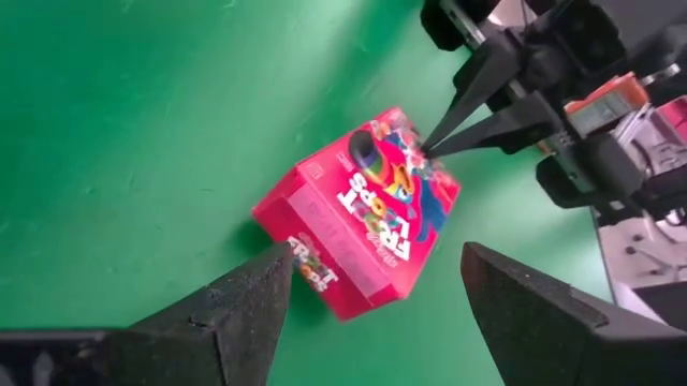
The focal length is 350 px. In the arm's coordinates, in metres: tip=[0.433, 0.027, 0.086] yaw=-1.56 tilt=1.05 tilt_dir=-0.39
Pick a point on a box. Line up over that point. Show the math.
Box: at (359, 205)
Spot straight below the gripper: (272, 312)
Offset right in the picture ≈ 0.012 m
Offset up in the picture ≈ 0.037 m
Picture right, in the arm's axes = (cos(yaw), sin(yaw)) = (cos(-1.56), sin(-1.56)) = (0.011, -1.000)
Picture up, in the arm's axes = (-sin(yaw), cos(yaw)) = (1.000, 0.011)
Move = offset right × picture right + offset up × picture up = 0.012 × (0.011, -1.000) + 0.037 × (1.000, 0.011) = (0.037, -0.012) m
Target = tip + move = (0.433, 0.027) + (0.037, -0.012) = (0.470, 0.015) m
Distance to move = √(0.037² + (-0.012)²) = 0.039 m
Already lined up (within 0.02 m)? 0.039 ≥ 0.02, so no
